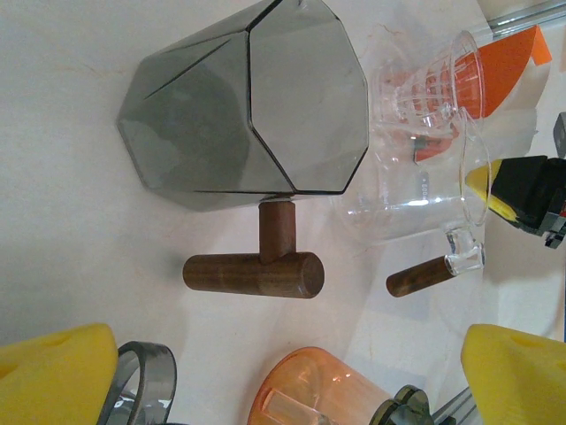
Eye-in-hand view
A straight line from the grey cup @ column 248, row 106 to point column 225, row 356 would be 17.2 centimetres long.
A straight line from point column 52, row 173 to point column 143, row 227 would be 5.0 centimetres long.
A straight line from point column 19, row 105 to point column 271, row 158 would be 11.3 centimetres long.
A straight line from point column 518, row 336 to point column 139, row 318 would be 17.1 centimetres long.
The z-distance from the camera to the grey cup @ column 248, row 106 is 11.8 centimetres.
The estimated depth of point column 271, row 158 from the camera is 12.6 centimetres.
The range from the camera to point column 518, row 336 is 8.2 centimetres.
